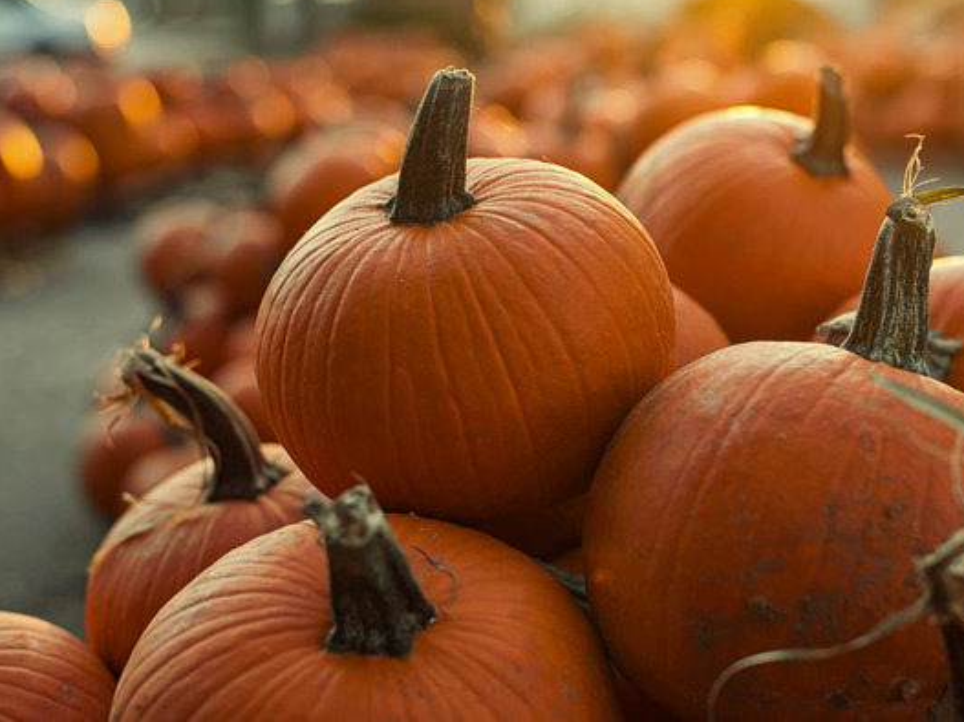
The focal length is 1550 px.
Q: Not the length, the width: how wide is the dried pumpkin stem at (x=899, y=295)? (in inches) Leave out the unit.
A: 1.4
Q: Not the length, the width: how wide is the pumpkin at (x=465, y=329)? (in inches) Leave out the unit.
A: 9.4
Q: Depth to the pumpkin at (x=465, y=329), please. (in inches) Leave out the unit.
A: 34.5
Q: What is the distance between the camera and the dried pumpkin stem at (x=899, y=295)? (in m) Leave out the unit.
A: 0.877
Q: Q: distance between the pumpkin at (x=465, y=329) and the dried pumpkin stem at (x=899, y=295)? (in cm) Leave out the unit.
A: 24.6
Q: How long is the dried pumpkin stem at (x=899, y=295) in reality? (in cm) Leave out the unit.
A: 9.5
